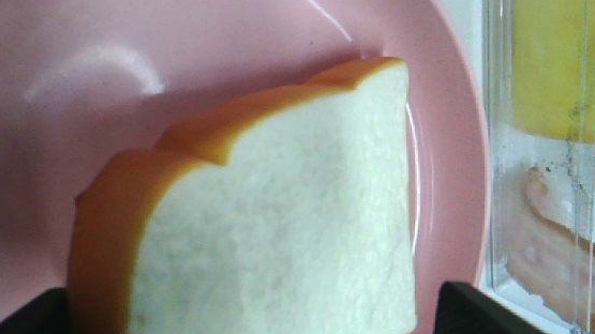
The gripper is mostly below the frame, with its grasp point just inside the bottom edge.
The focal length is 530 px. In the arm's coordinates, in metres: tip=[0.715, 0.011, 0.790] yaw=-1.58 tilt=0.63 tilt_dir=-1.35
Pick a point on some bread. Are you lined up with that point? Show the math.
Bread: at (240, 268)
Going straight down, the gripper lands at: (255, 322)
Offset right in the image ~ -0.005 m
Offset up in the image ~ 0.015 m
Image right, in the arm's axes = (cos(yaw), sin(yaw)) = (cos(-1.58), sin(-1.58)) = (-0.009, -1.000)
Image up, in the arm's axes = (-sin(yaw), cos(yaw)) = (1.000, -0.009)
Move = offset right * image right + offset up * image up = -0.005 * (-0.009, -1.000) + 0.015 * (1.000, -0.009) = (0.015, 0.005) m
Target = tip + move = (0.715, 0.011) + (0.015, 0.005) = (0.730, 0.016) m
Length of the move = sqrt(0.015**2 + 0.005**2) = 0.016 m
Lined up (within 0.02 m)? 0.016 < 0.02, so yes
